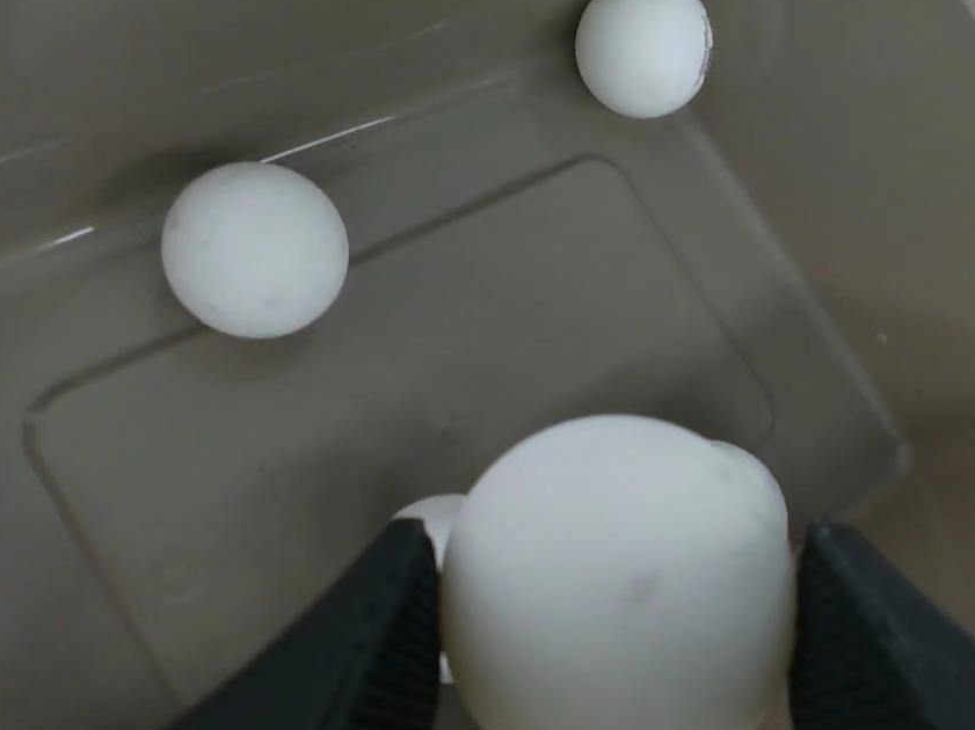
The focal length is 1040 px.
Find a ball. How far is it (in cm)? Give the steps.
Pixel: (252, 230)
Edges: (161, 250), (348, 250)
Size in the image = 348 − 161 = 187 px
Actual size ≈ 3.9 cm
Depth = focal length × actual size ÷ size in the image = 1040 × 3.9 ÷ 187 = 21.7 cm
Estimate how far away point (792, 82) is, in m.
0.30
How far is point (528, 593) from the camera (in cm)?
10.4
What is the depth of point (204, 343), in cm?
24.9
